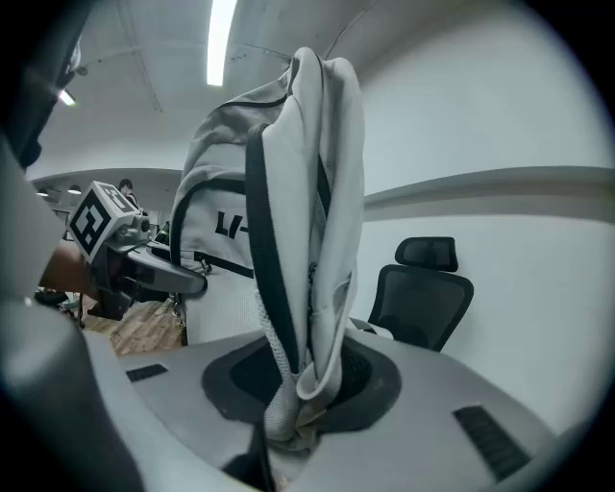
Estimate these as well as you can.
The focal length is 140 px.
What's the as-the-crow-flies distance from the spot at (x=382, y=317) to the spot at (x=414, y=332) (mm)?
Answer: 199 millimeters
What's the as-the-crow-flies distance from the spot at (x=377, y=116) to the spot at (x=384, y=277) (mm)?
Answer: 1191 millimeters
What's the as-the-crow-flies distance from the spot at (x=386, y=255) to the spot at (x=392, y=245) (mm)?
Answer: 74 millimeters
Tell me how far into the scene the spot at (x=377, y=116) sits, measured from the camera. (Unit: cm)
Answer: 84.2 centimeters
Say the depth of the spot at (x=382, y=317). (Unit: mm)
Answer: 705 millimeters
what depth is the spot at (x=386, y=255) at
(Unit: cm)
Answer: 89.6 centimeters
